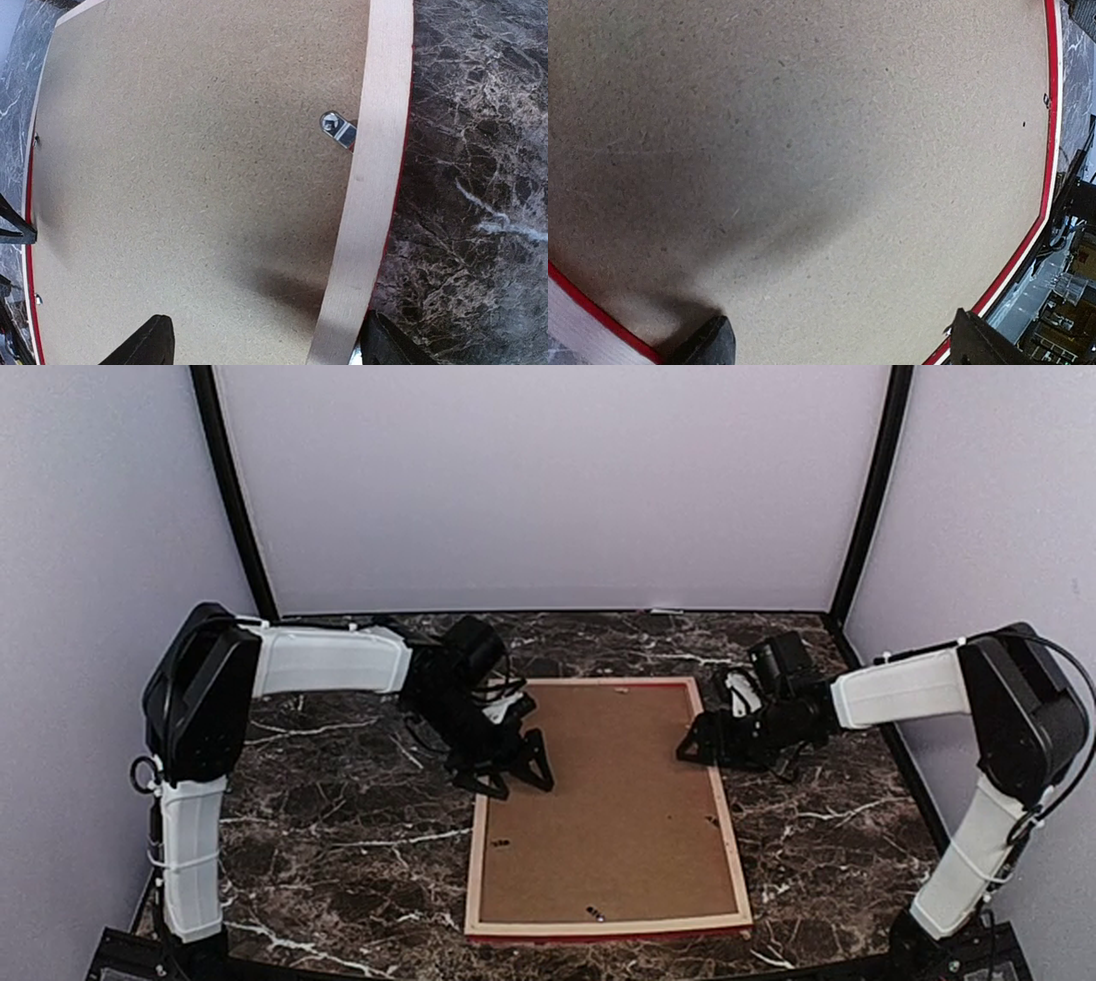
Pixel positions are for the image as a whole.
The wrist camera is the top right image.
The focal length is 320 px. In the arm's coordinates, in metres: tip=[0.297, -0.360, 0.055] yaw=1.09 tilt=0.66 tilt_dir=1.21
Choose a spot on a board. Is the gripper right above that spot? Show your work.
Board: pixel (825, 127)
Going straight down, the gripper lands at: (800, 291)
Offset right in the picture ≈ 0.012 m
Offset up in the picture ≈ 0.061 m
Picture right, in the arm's axes = (cos(yaw), sin(yaw)) = (cos(1.09), sin(1.09)) = (0.462, 0.887)
Picture up, in the arm's axes = (-sin(yaw), cos(yaw)) = (-0.887, 0.462)
Move = offset right × picture right + offset up × picture up = 0.012 × (0.462, 0.887) + 0.061 × (-0.887, 0.462) = (-0.049, 0.039) m
Target = tip + move = (0.297, -0.360) + (-0.049, 0.039) = (0.248, -0.321) m
Length of the move = √((-0.049)² + 0.039²) = 0.063 m
Lined up (within 0.02 m)? 0.063 ≥ 0.02, so no
